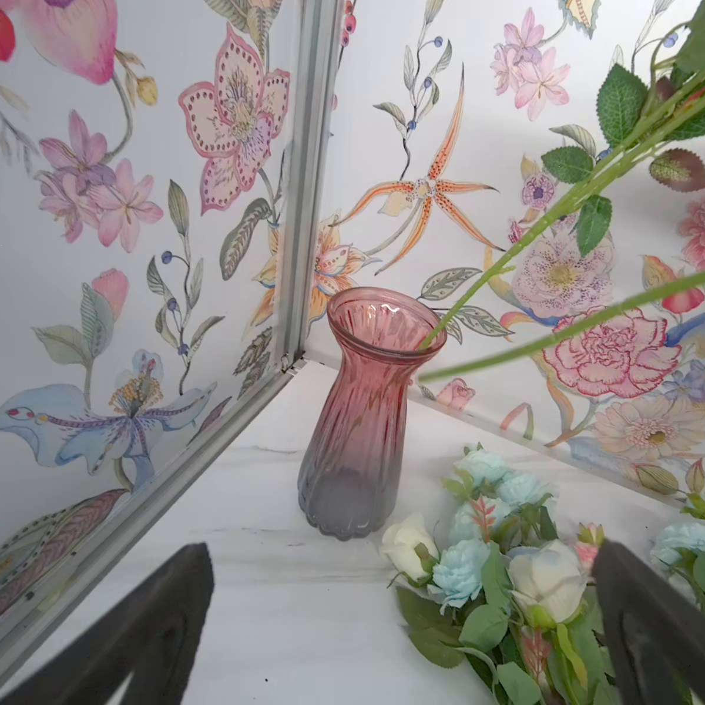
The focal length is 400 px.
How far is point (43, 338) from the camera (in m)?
0.297
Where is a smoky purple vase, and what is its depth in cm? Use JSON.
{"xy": [380, 324], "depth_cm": 35.9}
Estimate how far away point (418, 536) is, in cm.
36.5
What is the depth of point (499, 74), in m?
0.433
